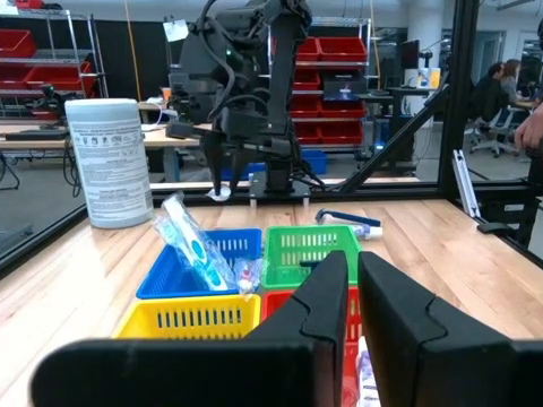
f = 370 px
**Is the white cylindrical container at (104, 120) nearer the camera than the blue basket at (172, 282), or is it the reverse? Answer in a sentence.**
The blue basket is closer to the camera.

**How long do you think the white cylindrical container at (104, 120) is? In inches, please. Tell me briefly.**
Looks like 8.2 inches.

